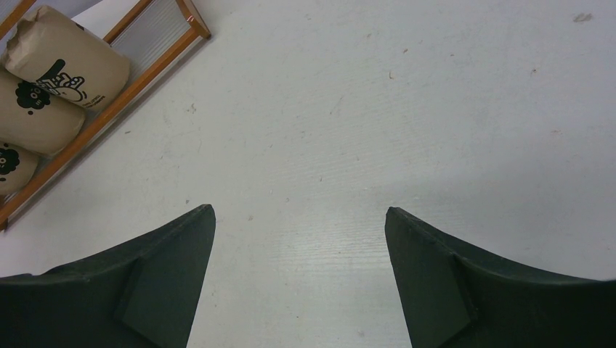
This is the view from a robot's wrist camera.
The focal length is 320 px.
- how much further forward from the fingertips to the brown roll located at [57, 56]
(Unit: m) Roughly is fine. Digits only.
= 0.28
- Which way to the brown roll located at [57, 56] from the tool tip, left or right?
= left
